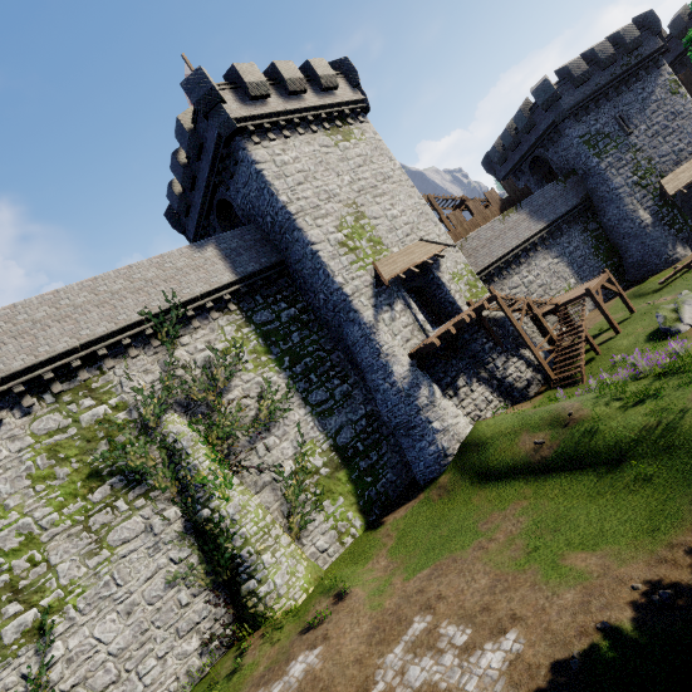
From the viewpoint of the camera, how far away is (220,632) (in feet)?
49.9

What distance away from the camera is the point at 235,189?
22.4m

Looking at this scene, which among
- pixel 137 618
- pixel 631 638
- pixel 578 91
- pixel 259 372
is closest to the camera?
pixel 631 638

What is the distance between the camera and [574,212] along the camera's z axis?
106 ft

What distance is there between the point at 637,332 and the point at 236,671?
970 inches

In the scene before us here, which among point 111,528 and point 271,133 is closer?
point 111,528

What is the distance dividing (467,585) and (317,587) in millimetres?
7049

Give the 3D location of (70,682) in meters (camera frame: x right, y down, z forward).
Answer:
(-9.04, 11.05, 12.89)

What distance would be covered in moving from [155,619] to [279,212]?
18.2 meters

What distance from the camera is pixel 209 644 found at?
48.9ft

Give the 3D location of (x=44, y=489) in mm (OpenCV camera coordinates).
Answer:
(-10894, 5176, 14399)

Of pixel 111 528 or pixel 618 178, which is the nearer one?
pixel 111 528

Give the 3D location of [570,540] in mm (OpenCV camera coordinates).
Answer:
(6339, 5503, 11166)

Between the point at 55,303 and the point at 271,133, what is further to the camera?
the point at 271,133

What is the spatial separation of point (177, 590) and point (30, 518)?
19.0 ft

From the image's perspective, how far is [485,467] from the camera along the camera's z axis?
56.2 feet

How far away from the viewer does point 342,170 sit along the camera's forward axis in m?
23.1

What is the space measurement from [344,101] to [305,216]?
9.21 meters

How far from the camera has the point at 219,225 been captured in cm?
2539

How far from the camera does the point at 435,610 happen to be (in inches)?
449

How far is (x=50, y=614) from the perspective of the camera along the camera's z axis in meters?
13.3

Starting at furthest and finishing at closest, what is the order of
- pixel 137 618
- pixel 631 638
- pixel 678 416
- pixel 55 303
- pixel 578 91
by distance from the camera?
pixel 578 91 > pixel 55 303 > pixel 137 618 > pixel 678 416 > pixel 631 638

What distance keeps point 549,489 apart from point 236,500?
11.9 metres
